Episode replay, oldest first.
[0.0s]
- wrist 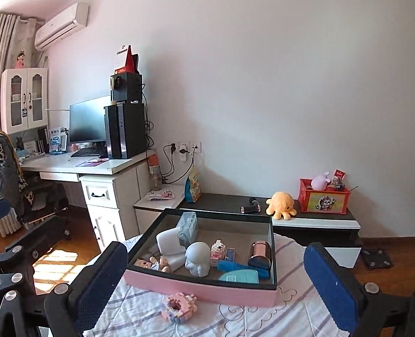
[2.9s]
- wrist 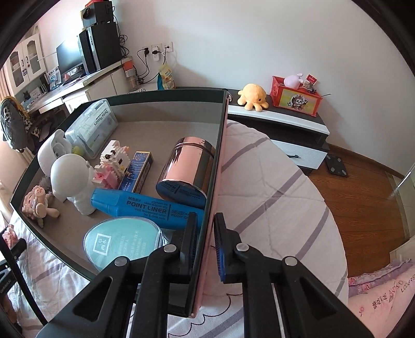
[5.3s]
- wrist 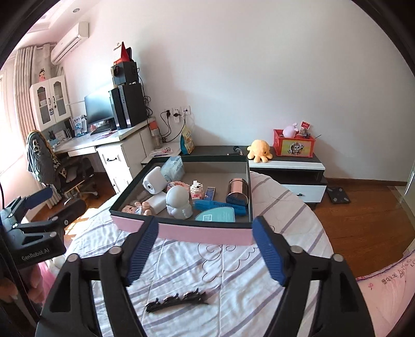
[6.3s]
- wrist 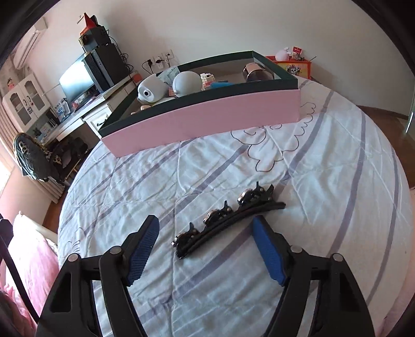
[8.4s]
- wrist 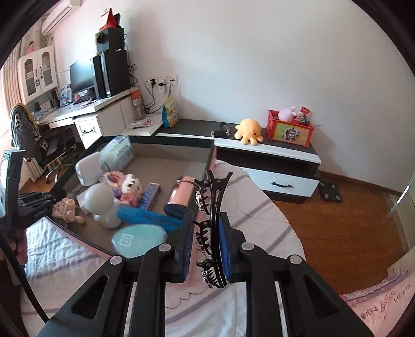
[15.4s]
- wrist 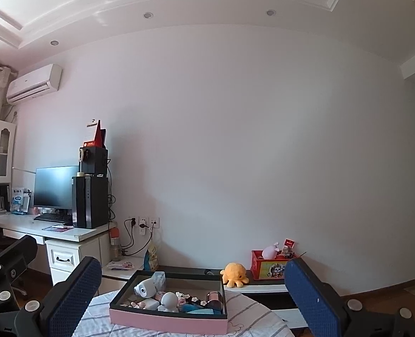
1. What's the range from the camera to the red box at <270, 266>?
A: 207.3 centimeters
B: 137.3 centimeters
B: 137.3 centimeters
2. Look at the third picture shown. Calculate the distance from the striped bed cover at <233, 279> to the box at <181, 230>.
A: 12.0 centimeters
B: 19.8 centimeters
A: 12.0 centimeters
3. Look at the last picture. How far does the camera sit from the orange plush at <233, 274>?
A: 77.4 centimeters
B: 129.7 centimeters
B: 129.7 centimeters
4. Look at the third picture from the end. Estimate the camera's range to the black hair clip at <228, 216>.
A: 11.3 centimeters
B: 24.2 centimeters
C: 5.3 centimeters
A: 11.3 centimeters
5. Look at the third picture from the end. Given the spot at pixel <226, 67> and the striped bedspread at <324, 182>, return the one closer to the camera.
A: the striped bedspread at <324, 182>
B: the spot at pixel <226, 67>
A: the striped bedspread at <324, 182>
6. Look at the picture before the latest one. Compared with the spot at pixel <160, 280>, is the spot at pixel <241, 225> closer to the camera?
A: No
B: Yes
A: No
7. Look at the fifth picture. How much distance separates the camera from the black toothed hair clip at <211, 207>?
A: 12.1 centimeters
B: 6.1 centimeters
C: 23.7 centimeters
A: 12.1 centimeters
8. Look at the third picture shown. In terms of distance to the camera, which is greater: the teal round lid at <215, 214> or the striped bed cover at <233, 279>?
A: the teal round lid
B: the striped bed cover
A: the teal round lid
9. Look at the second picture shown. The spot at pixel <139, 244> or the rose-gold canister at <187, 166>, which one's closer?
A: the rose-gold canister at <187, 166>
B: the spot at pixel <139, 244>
B: the spot at pixel <139, 244>
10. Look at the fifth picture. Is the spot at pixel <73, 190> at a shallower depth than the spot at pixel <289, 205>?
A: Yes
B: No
A: Yes
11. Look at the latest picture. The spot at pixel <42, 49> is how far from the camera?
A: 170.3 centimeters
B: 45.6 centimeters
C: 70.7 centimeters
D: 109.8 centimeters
A: 170.3 centimeters
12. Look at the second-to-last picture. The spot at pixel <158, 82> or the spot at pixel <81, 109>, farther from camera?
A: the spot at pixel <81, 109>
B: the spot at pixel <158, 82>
B: the spot at pixel <158, 82>
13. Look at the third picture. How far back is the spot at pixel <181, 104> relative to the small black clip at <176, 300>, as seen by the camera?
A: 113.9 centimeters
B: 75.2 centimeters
A: 113.9 centimeters
